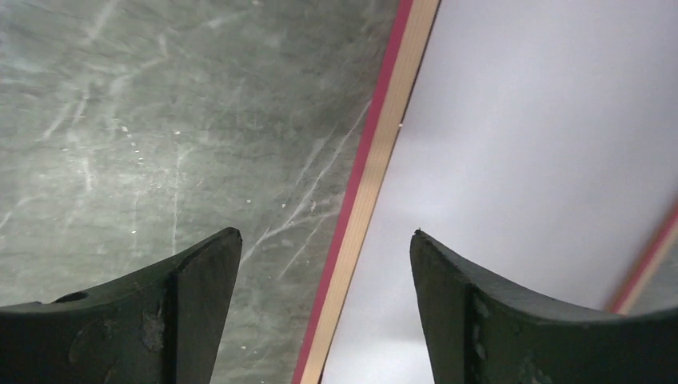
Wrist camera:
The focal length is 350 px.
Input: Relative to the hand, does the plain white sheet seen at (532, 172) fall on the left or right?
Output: right
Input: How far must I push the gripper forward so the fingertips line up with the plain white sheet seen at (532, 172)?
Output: 4.3 inches
